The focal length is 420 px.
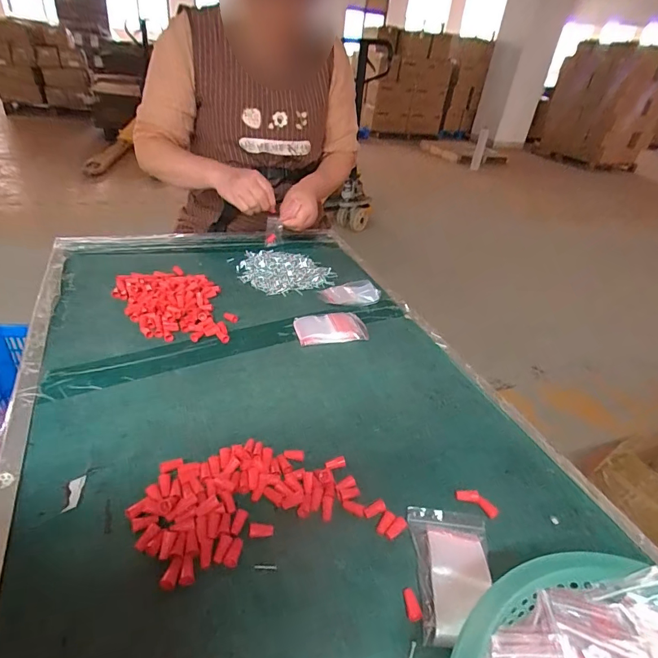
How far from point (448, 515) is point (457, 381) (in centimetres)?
24.5

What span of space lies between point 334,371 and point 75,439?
0.33 meters

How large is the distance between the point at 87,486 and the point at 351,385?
332 millimetres

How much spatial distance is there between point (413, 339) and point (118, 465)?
47.3cm

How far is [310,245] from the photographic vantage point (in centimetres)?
100.6

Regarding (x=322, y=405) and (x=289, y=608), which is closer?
(x=289, y=608)

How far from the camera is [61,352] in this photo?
1.879 feet

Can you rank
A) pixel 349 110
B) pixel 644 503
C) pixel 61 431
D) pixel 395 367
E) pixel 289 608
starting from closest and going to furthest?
1. pixel 289 608
2. pixel 61 431
3. pixel 395 367
4. pixel 644 503
5. pixel 349 110

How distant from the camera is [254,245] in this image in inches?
36.67

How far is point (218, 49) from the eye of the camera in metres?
0.78

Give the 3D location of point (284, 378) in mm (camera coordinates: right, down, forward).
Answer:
(-62, 69, 583)

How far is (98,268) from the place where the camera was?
78.2 cm

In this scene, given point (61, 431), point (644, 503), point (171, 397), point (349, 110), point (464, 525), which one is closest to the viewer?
point (464, 525)

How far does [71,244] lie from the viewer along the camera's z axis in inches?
32.02

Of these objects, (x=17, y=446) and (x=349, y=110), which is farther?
(x=349, y=110)

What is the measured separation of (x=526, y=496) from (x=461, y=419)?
11.9 centimetres

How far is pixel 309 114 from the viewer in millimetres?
962

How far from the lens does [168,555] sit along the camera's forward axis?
35.8 cm

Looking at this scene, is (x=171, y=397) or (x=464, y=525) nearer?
(x=464, y=525)

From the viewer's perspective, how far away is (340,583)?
0.36m

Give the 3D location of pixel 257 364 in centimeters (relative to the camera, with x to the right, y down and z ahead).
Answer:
(-10.3, 5.1, 60.0)

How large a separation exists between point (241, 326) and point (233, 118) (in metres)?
0.59

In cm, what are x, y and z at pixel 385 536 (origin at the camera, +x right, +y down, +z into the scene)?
(5.4, 19.9, 39.9)
